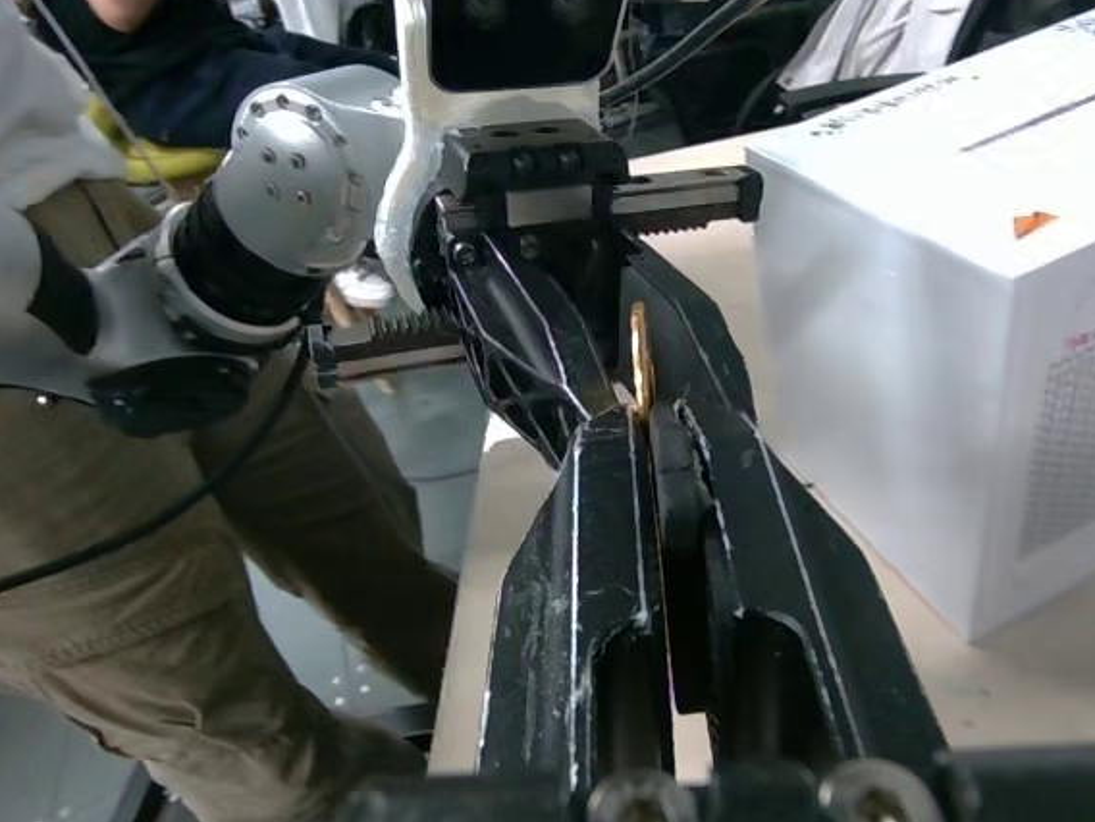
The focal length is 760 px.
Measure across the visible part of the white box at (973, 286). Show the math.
Real size ≈ 22.3 cm
Endpoints: (973, 58), (973, 637)
Apparent size = 637 - 58 = 579 px
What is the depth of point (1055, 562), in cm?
25.2
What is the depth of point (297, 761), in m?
0.737
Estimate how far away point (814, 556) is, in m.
0.065
